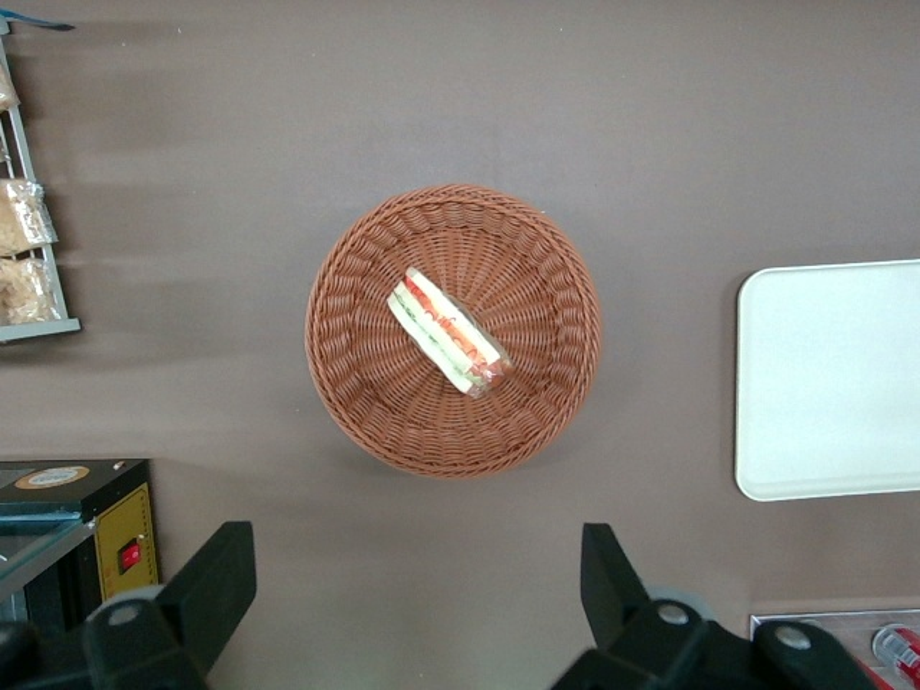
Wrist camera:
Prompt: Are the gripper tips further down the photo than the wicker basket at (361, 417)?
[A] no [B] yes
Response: [B]

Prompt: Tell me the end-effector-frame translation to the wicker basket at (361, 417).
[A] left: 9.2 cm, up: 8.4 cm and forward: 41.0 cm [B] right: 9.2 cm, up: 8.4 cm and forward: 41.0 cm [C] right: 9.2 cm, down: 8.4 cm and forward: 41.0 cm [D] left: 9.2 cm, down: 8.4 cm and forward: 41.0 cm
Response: [D]

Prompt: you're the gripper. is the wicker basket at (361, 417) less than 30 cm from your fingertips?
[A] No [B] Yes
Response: [A]

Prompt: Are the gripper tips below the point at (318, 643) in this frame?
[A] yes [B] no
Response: [B]

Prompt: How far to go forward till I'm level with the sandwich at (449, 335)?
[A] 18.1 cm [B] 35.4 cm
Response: [B]

